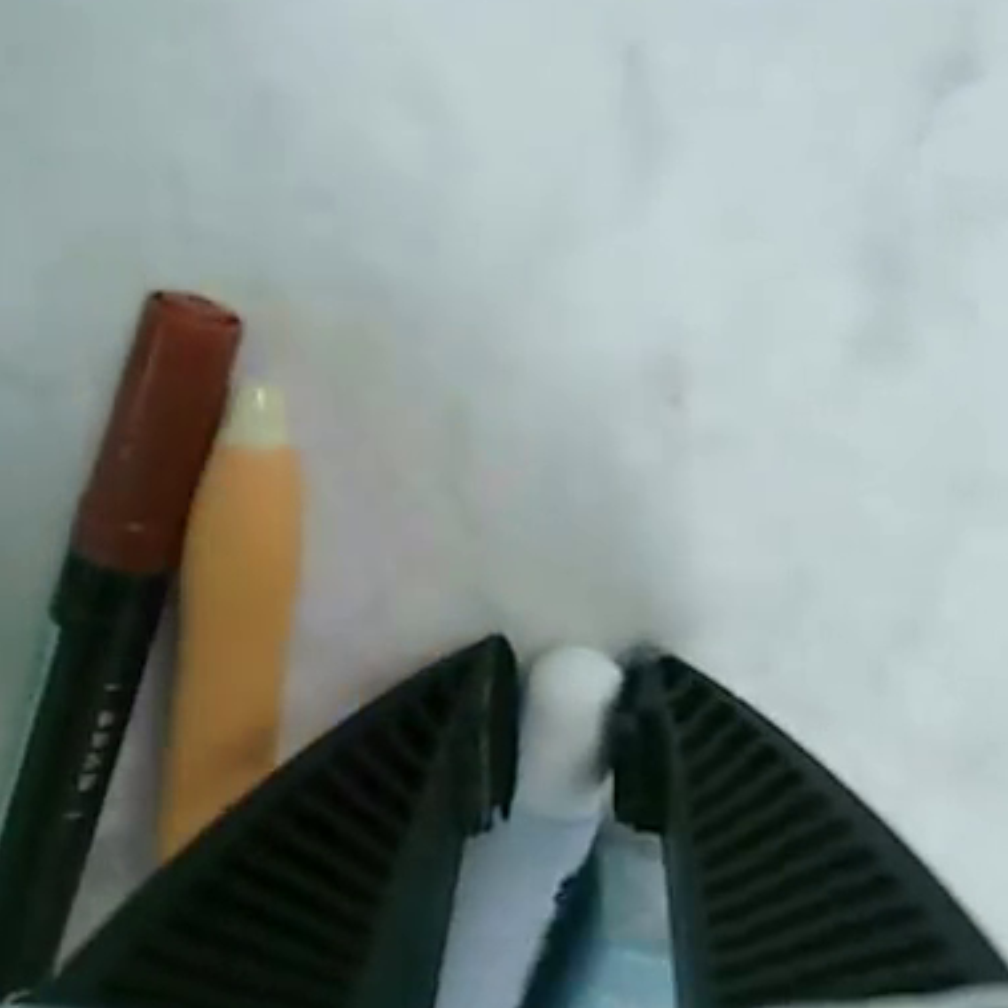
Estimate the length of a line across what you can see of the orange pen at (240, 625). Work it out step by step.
Real size ≈ 1.2 cm
Edge pixels: (178, 619), (292, 630)
Size in pixels = sqrt((292 - 178)^2 + (630 - 619)^2) = 115 px
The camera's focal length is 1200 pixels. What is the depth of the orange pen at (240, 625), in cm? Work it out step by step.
Distance from the camera = focal length * real size / size in pixels = 1200 * 1.2 / 115 = 12.5 cm
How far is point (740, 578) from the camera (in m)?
0.137
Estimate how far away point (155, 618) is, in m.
0.131
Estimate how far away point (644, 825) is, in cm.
12.3
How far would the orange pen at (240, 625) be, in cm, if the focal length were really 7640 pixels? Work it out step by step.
Distance from the camera = focal length * real size / size in pixels = 7640 * 1.2 / 115 = 79.7 cm
